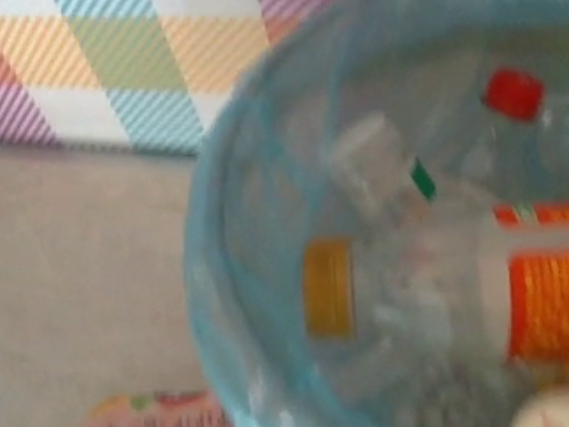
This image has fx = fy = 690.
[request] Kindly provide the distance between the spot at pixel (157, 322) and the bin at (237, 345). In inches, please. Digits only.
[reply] 13.7
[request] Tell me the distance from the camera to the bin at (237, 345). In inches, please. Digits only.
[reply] 9.8
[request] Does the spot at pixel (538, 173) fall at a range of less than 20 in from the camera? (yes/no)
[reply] yes
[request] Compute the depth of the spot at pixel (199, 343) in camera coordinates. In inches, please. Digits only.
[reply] 10.7
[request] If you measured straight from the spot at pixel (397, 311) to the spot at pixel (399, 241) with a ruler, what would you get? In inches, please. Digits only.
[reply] 1.1
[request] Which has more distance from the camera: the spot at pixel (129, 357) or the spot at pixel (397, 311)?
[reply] spot at pixel (129, 357)
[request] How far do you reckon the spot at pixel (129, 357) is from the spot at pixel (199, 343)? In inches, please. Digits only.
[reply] 12.4
